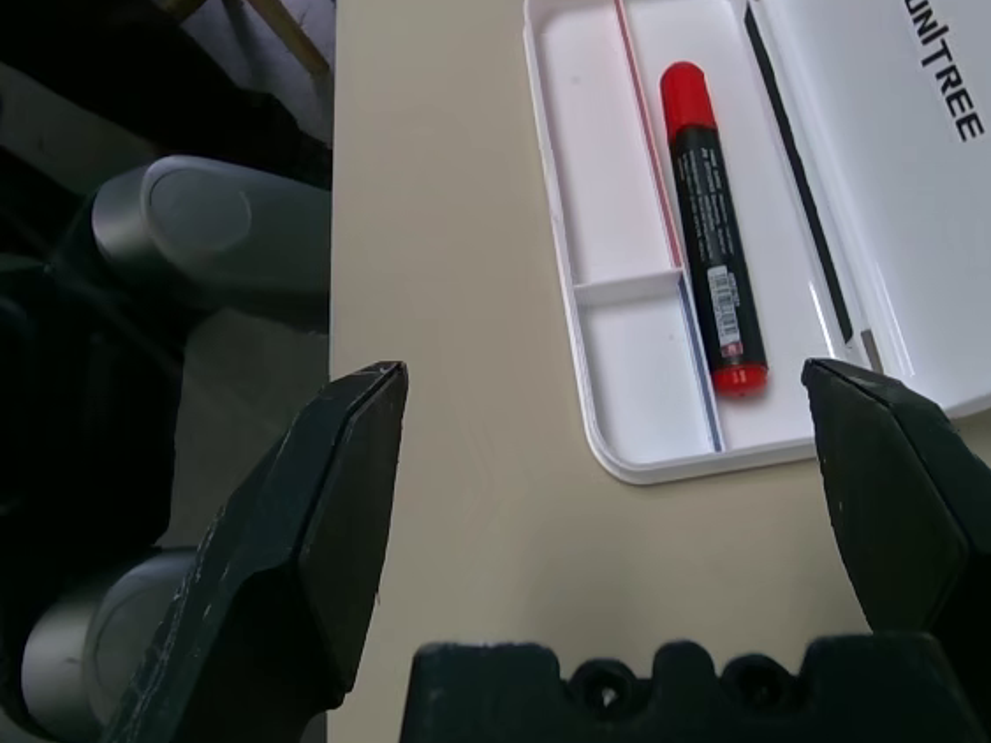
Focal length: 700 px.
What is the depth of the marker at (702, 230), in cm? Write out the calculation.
True span ≈ 1.8 cm
Endpoints: (683, 235), (737, 223)
Span in the image = √((737 − 683)² + (235 − 223)²) = 55 px
Distance = focal length × true span / span in the image = 700 × 1.8 / 55 = 22.9 cm
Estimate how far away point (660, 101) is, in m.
0.259
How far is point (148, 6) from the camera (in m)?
0.763
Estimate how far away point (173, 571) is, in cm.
34.2
